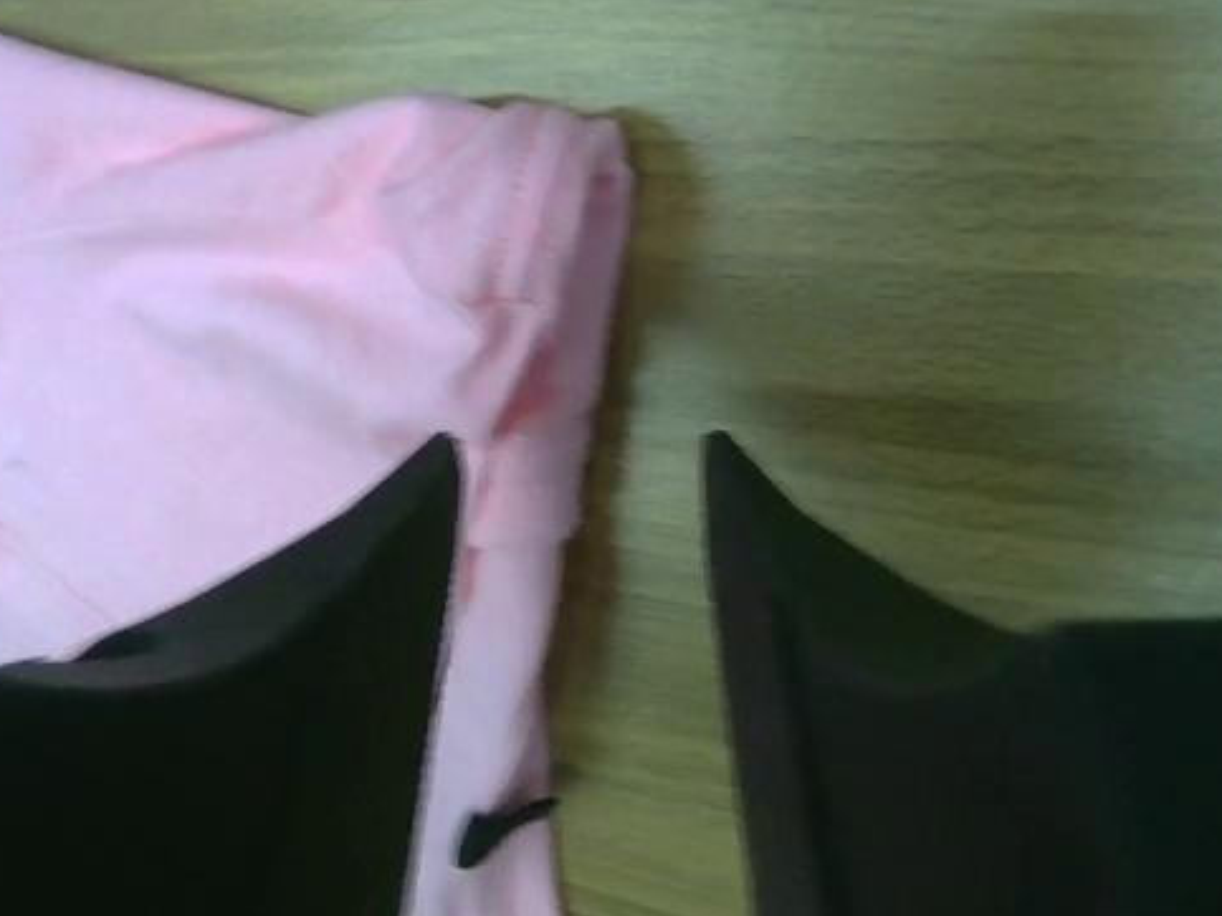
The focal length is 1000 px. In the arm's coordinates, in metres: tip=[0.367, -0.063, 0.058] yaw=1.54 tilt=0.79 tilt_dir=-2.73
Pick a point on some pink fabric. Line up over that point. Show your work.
Pink fabric: at (130, 320)
Spot straight below the gripper: (677, 391)
Error right in the image ≈ -0.138 m
Error up in the image ≈ 0.006 m
Image right, in the arm's axes = (cos(yaw), sin(yaw)) = (cos(1.54), sin(1.54)) = (0.031, 1.000)
Image up, in the arm's axes = (-sin(yaw), cos(yaw)) = (-1.000, 0.031)
Move = error right · image right + error up · image up = -0.138 · (0.031, 1.000) + 0.006 · (-1.000, 0.031) = (-0.010, -0.138) m
Target = tip + move = (0.367, -0.063) + (-0.010, -0.138) = (0.357, -0.201) m
Distance to move = √((-0.010)² + (-0.138)²) = 0.138 m
Lined up before moving (within 0.02 m)? 0.138 ≥ 0.02, so no
